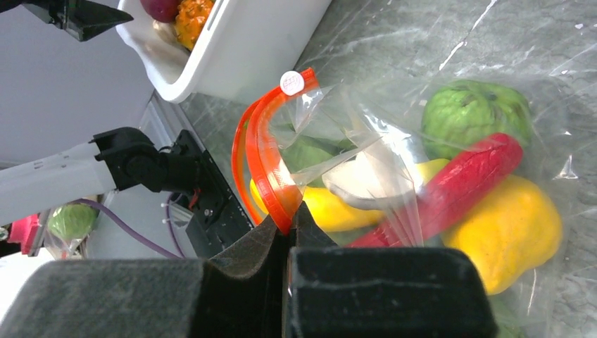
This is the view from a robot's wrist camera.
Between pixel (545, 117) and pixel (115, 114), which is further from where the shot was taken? pixel (115, 114)
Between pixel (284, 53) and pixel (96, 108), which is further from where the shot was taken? pixel (96, 108)
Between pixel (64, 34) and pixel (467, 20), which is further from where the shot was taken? pixel (64, 34)
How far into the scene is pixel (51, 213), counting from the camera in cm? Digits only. 76.5
